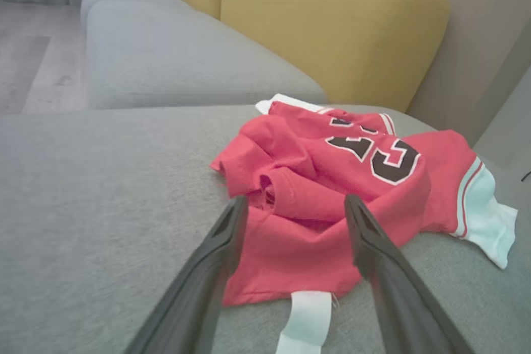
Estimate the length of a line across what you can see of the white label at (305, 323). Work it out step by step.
Real size ≈ 2.4 cm
Opposite edges: (288, 320), (329, 329)
Apparent size = √((329 - 288)² + (329 - 320)²) = 42 px
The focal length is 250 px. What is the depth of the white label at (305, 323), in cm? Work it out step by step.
Depth = focal length · real size / apparent size = 250 · 2.4 / 42 = 14.3 cm
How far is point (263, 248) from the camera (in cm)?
15.3
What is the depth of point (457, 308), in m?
0.19
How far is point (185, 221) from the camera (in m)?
0.18
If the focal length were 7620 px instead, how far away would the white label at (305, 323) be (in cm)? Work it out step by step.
Depth = focal length · real size / apparent size = 7620 · 2.4 / 42 = 435.4 cm
